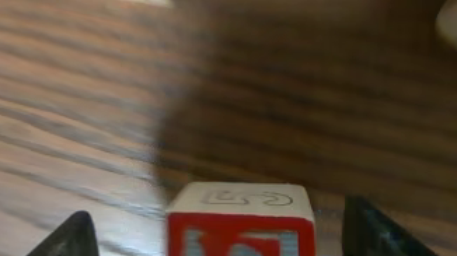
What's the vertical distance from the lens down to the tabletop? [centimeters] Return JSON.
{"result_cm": 12}
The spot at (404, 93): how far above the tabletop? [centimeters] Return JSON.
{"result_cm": 0}
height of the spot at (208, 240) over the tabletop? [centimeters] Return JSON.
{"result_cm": 3}
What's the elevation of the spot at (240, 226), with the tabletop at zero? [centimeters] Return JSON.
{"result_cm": 3}
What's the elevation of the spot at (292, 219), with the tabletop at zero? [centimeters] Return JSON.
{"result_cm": 3}
